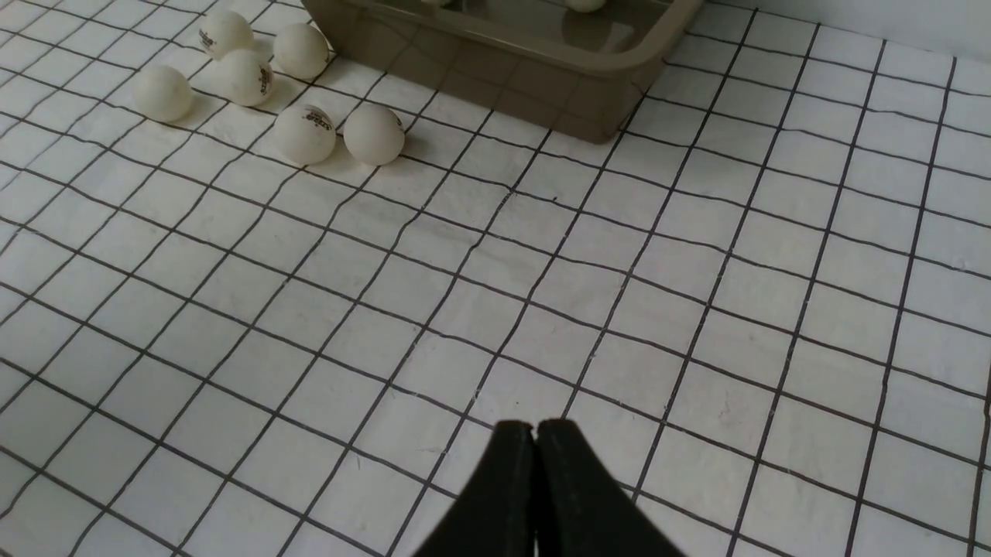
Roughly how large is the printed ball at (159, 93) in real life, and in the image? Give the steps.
Actual size ≈ 4.3 cm
Edges: (132, 93), (192, 93)
Size in pixels = 192 - 132 = 60 px
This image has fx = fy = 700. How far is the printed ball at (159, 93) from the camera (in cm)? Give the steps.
Depth = focal length × actual size / size in pixels = 700 × 4.3 / 60 = 50.2 cm
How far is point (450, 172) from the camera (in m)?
0.491
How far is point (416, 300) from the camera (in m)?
0.428
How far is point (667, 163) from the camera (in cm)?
47.9
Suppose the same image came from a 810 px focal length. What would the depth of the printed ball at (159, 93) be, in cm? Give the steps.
Depth = focal length × actual size / size in pixels = 810 × 4.3 / 60 = 58.0 cm
